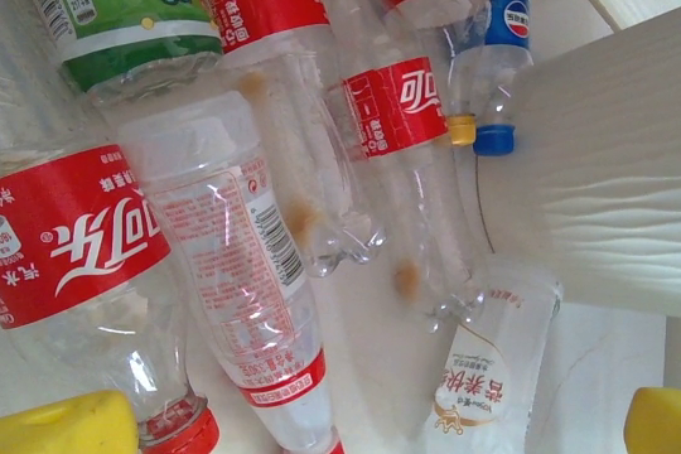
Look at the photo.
If columns are counted from the image's left edge, is the bottle at (389, 77)'s column number minus the blue cap at (494, 140)'s positive or negative?
=> negative
Scanning this image left to right, as in English, would you reach the blue cap at (494, 140) before or after the centre?
=> after
